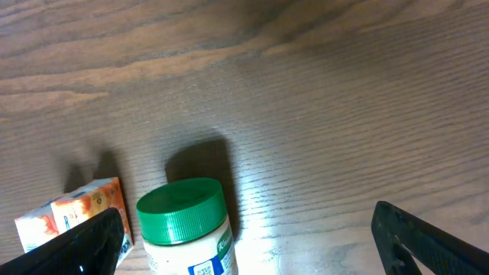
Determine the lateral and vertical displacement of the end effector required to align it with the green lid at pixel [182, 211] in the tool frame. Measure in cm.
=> Shift 3.9 cm to the left and 4.0 cm down.
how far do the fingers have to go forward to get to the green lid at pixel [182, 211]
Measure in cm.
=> 5.5 cm or so.
